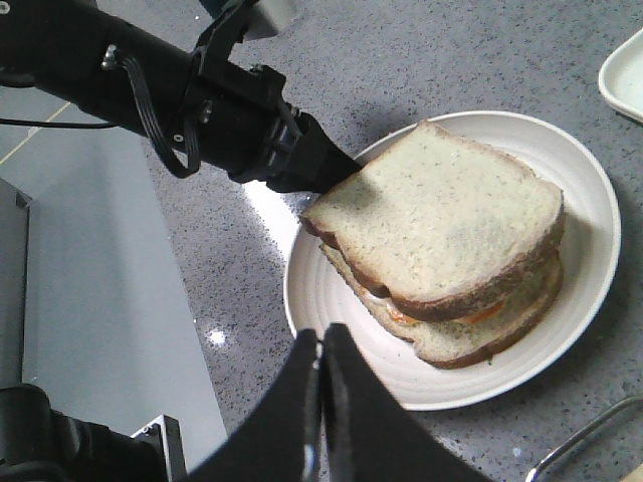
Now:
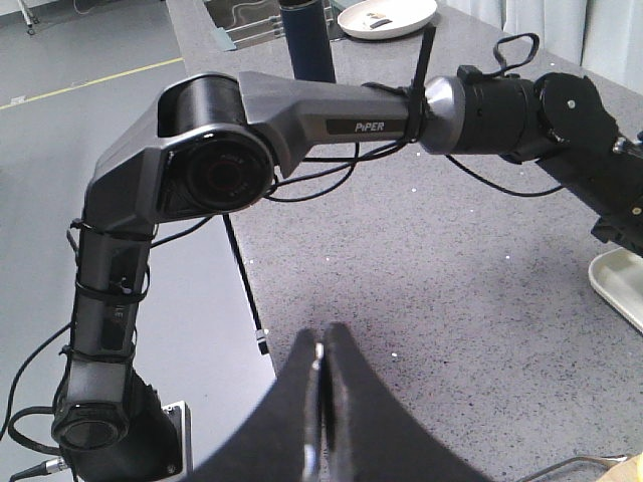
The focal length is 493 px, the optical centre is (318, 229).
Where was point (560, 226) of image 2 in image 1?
[549, 31]
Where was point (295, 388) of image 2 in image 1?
on the gripper
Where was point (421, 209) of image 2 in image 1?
[361, 86]
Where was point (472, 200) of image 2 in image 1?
[424, 45]
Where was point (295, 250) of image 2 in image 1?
[222, 200]
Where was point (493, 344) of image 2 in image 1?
hidden
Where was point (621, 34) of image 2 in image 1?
out of view
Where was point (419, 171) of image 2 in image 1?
[354, 36]
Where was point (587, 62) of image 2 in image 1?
out of view
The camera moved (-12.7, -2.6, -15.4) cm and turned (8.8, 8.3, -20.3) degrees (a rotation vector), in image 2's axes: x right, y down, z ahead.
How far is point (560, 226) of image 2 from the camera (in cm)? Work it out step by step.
Match in image 1: (549, 31)
Lens distortion: small
Without the rotation = (549, 31) rotated by (-8.8, -8.3, 20.3) degrees = (497, 192)
Parallax in x = 497 - 560 = -63 px
Pixels from centre = 497 - 318 = 179 px
Depth = (focal length * move right - pixels from centre * move ahead) / parallax = (493 * (-12.7) - 179 * (-15.4)) / (-63) = (-6261.1 - (-2756.6)) / (-63) = -3504.5 / (-63) = 55.6 cm
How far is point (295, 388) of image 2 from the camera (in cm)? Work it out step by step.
Match in image 1: it moves with the camera, so can't triangulate
Depth by eye: about 8.5 cm
